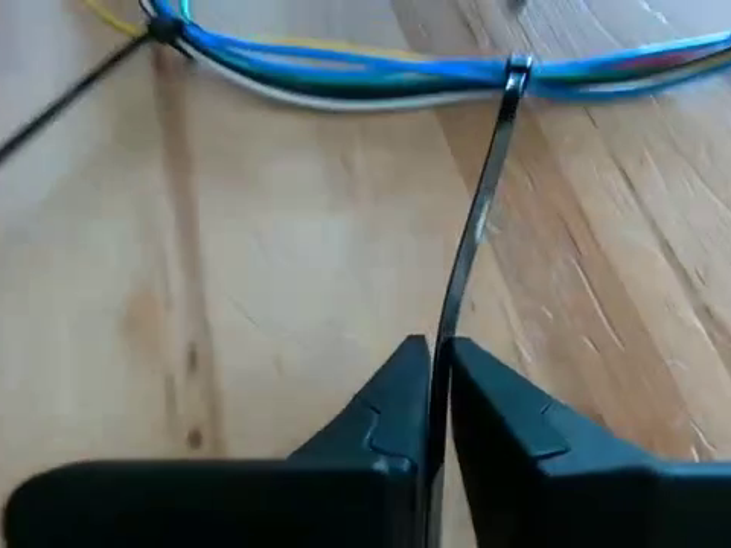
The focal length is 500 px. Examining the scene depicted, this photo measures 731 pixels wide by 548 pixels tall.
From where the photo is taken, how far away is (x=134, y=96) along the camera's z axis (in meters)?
0.173

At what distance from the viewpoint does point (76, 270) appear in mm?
148

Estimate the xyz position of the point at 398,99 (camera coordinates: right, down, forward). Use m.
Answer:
(0.010, -0.055, 0.155)

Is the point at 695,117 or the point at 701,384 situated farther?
the point at 695,117

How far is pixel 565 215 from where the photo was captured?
133 mm

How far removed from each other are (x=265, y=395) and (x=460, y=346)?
5.4cm

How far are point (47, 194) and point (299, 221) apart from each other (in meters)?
0.084

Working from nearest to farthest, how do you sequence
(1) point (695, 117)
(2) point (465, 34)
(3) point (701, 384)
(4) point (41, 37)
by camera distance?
1. (3) point (701, 384)
2. (1) point (695, 117)
3. (2) point (465, 34)
4. (4) point (41, 37)

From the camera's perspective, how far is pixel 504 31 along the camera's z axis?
159mm

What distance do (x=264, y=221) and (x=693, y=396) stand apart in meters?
0.121

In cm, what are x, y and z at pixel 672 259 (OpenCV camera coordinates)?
(8.0, -0.4, 12.4)

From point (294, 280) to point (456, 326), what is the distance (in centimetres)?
4.5

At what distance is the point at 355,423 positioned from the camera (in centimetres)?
6.6

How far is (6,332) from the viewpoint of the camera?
142 mm

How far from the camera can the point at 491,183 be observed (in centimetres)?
13.9

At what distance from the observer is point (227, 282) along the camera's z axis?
0.140 m

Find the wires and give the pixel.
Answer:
(562, 73)

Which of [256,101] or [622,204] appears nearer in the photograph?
[622,204]
